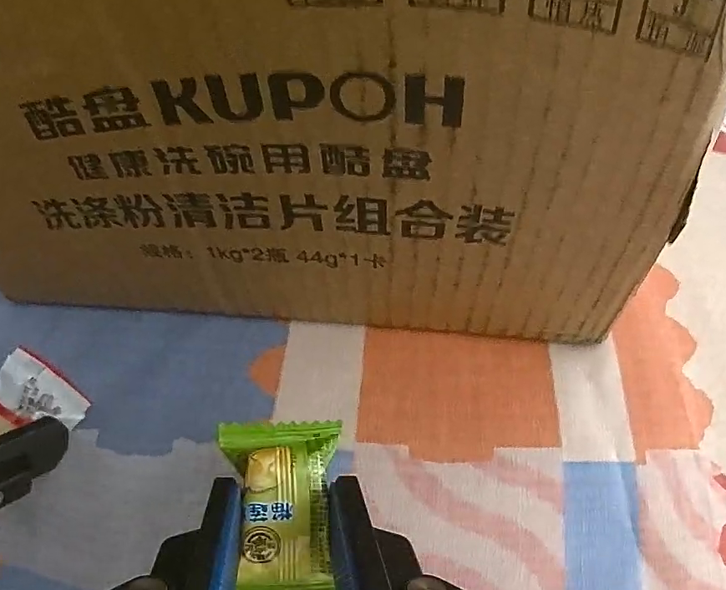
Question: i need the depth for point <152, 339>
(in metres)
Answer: I'd say 0.165 m.

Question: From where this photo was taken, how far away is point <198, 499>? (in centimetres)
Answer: Close to 13.0 cm.

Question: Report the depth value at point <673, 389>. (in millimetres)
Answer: I'd estimate 151 mm.

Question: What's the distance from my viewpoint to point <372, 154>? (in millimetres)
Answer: I'd say 109 mm.

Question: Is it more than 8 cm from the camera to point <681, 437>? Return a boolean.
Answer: true

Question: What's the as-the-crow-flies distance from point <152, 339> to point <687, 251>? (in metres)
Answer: Around 0.218 m.

